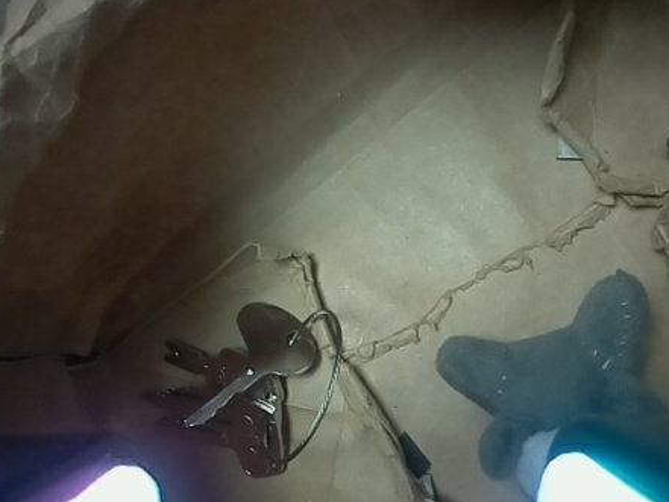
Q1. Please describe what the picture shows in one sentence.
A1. The picture shows a bunch of keys on a wire ring and a soft-looking grey object lying on crumpled brown paper, with parts of a gripper at the lower edge.

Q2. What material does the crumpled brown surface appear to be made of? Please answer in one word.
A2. Paper

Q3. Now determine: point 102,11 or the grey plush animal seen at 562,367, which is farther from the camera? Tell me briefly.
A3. The grey plush animal seen at 562,367 is further.

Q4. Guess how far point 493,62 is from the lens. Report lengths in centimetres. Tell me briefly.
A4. About 17.1 cm from the camera.

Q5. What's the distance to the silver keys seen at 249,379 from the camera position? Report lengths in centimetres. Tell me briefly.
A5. 17.7 cm, roughly.

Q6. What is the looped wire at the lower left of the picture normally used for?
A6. It is normally used to hold keys together.

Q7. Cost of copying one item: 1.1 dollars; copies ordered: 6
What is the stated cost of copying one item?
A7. The stated cost of copying one item is 1.1 dollars.

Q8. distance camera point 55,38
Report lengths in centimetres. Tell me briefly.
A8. Maybe 10.1 cm.

